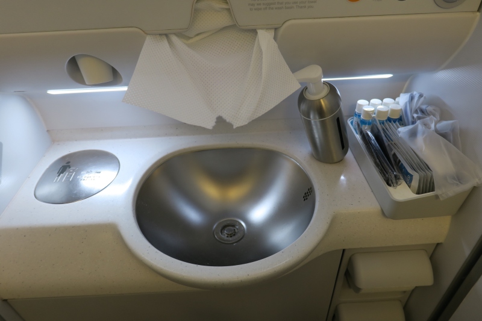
range to the soap dispenser (centimetres) = 63.9
larger camera distance the led light strip at column 124, row 88 or the gray plastic tray = led light strip
spatial distance the gray plastic tray at column 402, row 193 to the soap dispenser pump nozzle at column 312, row 81 (centimetres) = 21.3
camera depth of the soap dispenser pump nozzle (centimetres) = 61.5
